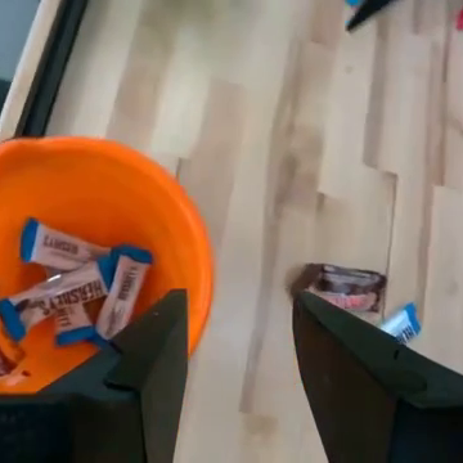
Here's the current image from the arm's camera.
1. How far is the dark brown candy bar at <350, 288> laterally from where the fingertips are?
Right by 126 mm
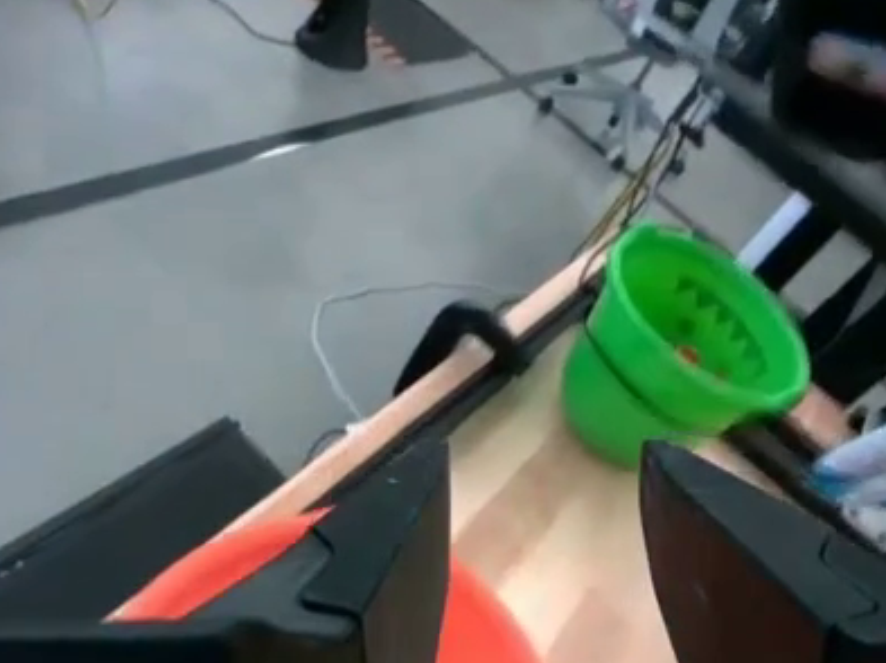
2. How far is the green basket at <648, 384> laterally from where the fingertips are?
Right by 99 mm
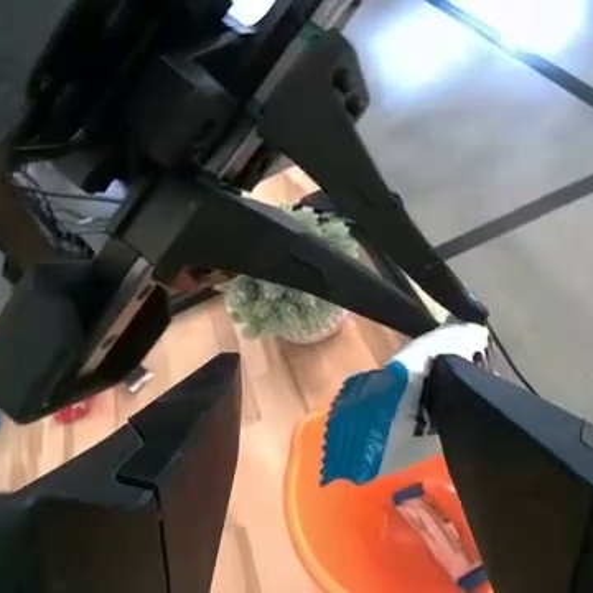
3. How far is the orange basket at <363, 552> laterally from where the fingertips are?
Right by 34 mm
